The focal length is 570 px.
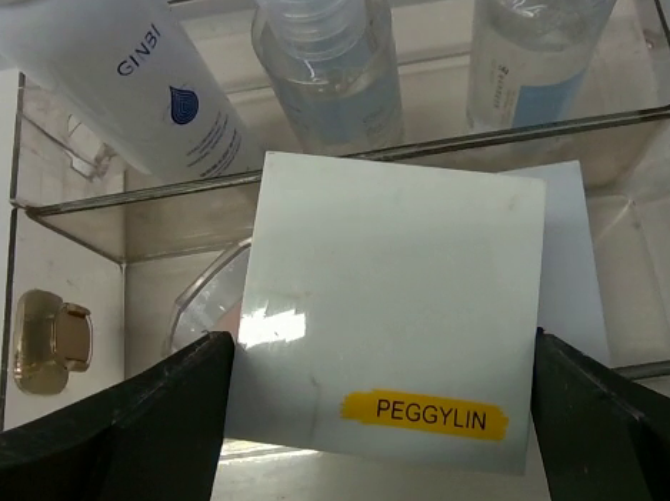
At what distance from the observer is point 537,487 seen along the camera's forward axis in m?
0.201

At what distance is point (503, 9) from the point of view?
0.517ft

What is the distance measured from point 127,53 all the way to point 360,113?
67mm

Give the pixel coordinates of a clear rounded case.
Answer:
(205, 304)

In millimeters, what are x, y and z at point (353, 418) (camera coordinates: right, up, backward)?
(5, -42, -138)

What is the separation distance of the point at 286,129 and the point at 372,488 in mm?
161

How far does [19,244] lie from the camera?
193 mm

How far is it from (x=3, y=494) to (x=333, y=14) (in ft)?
0.412

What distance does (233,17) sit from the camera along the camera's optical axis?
0.956 ft

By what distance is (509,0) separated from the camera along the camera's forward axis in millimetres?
154

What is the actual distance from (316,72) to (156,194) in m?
0.073

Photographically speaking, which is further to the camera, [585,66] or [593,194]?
[593,194]

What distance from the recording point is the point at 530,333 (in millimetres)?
136

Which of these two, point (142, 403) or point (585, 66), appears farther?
point (585, 66)

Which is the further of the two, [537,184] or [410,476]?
[410,476]

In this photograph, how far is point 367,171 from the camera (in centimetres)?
14.7

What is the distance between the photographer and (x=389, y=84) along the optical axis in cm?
17.9

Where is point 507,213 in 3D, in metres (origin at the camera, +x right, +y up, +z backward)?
(0.044, 0.009, -0.141)
